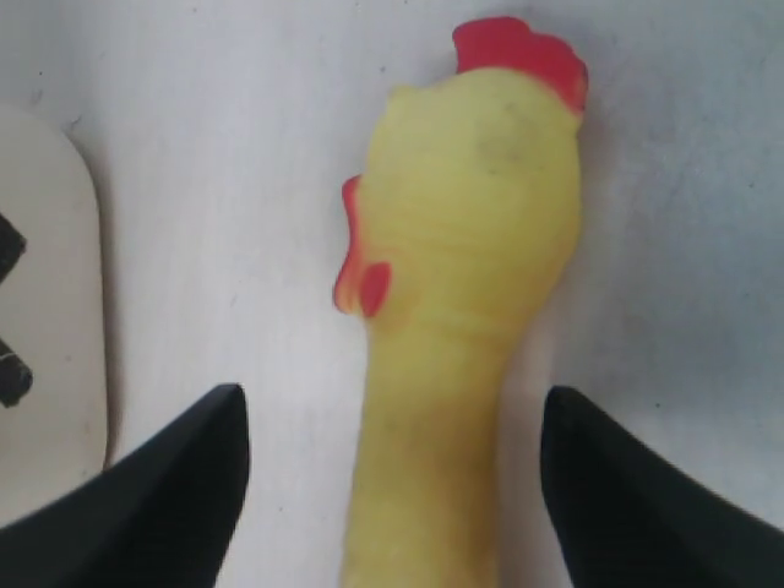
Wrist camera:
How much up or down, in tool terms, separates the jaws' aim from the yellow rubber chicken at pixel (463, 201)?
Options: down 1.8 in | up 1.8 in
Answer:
up 1.8 in
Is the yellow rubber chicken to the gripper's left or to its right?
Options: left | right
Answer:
right
